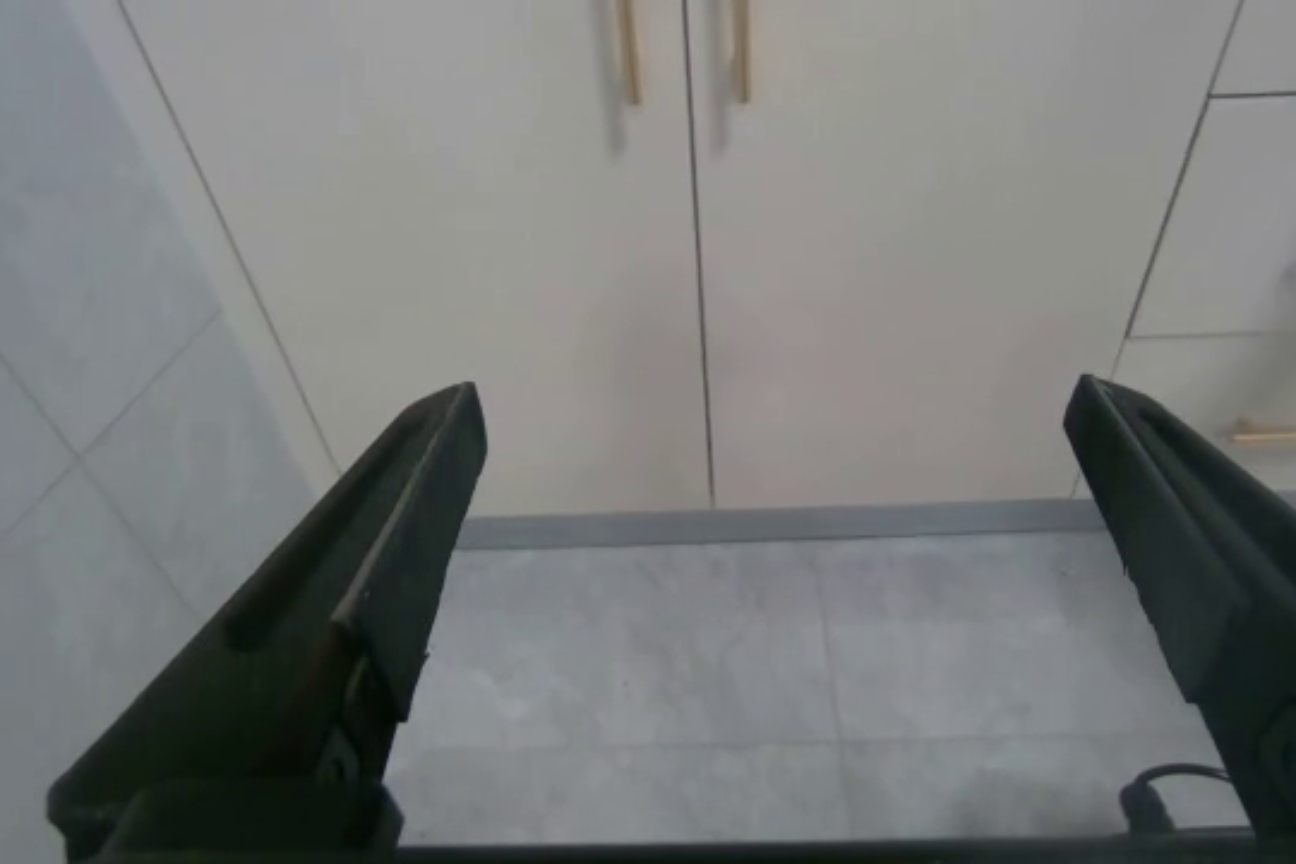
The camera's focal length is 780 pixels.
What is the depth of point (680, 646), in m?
0.937
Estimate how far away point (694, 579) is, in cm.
101.1
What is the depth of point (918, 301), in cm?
74.7
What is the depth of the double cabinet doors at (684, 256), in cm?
71.2
